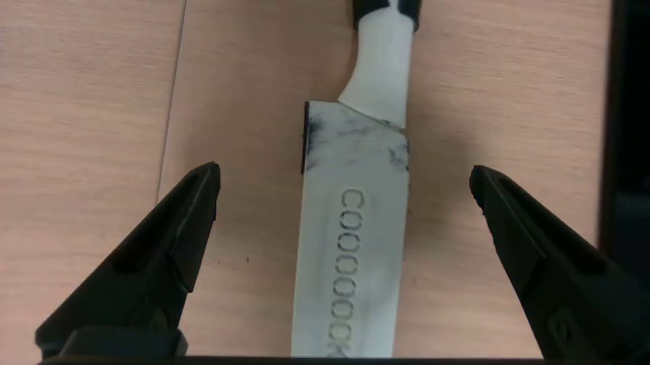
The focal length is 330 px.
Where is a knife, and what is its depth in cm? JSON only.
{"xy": [355, 148], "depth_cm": 14.3}
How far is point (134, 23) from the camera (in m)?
0.166
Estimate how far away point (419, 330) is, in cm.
15.5
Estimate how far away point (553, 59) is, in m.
0.169
